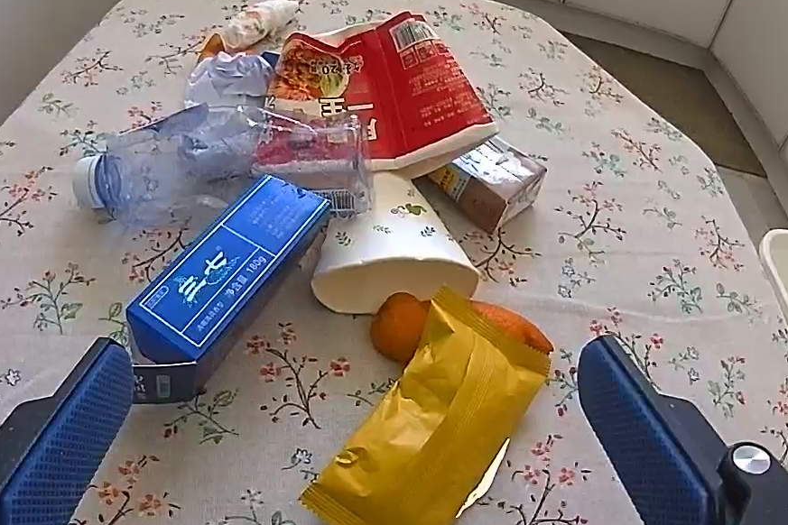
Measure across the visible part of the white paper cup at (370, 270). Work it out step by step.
Actual span ≈ 7.9 cm
Opposite edges: (323, 304), (441, 221)
Span in pixels = √((441 − 323)² + (304 − 221)²) = 144 px
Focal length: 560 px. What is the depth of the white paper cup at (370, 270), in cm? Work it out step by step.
Depth = focal length × actual span ÷ span in pixels = 560 × 7.9 ÷ 144 = 30.7 cm
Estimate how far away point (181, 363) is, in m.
0.211
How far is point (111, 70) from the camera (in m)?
0.426
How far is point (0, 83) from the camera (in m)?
0.527
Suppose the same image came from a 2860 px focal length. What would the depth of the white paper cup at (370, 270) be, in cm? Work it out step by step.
Depth = focal length × actual span ÷ span in pixels = 2860 × 7.9 ÷ 144 = 156.9 cm
